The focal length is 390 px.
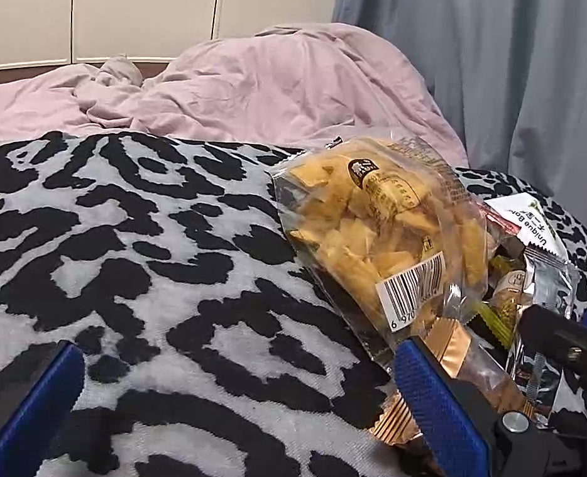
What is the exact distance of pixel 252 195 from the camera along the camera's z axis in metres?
0.25

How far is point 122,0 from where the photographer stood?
916 mm

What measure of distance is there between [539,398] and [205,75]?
2.779ft

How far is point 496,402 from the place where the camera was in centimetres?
12.5

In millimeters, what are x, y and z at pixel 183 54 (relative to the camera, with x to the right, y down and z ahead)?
(-289, -504, 939)

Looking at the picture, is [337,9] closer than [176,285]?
No

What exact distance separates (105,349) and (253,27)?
1.20m

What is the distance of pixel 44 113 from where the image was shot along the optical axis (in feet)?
1.98

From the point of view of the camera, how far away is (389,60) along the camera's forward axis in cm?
98.6

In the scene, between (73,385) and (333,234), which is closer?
(73,385)

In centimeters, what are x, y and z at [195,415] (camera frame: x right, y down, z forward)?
(-3.5, 6.6, 13.0)

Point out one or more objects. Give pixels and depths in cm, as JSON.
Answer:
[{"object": "silver packet", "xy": [547, 279], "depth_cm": 17.8}, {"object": "leopard-print blanket", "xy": [115, 269], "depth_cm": 17.4}, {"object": "copper-edged packet", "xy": [449, 351], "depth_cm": 14.6}, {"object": "white pouch", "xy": [527, 225], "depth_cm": 21.7}]

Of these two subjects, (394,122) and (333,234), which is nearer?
(333,234)

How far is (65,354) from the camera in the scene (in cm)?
9.1

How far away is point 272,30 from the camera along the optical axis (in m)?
1.06

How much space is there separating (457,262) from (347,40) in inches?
40.80

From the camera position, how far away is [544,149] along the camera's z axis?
1.984 feet

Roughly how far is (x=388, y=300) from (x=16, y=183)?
23.1cm
